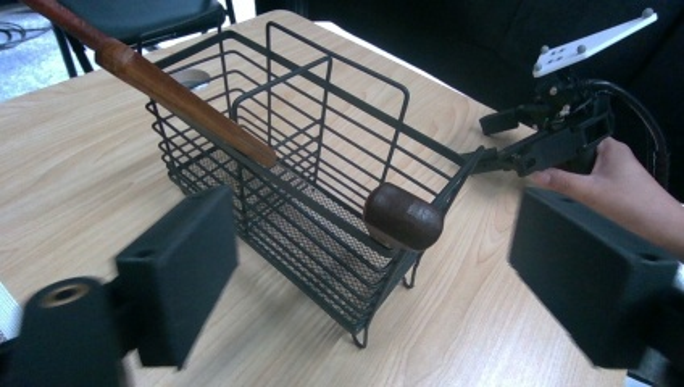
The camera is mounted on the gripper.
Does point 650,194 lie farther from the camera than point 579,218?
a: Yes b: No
a
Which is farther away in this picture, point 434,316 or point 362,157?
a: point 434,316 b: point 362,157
b
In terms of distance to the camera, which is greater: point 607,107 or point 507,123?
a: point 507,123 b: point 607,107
a
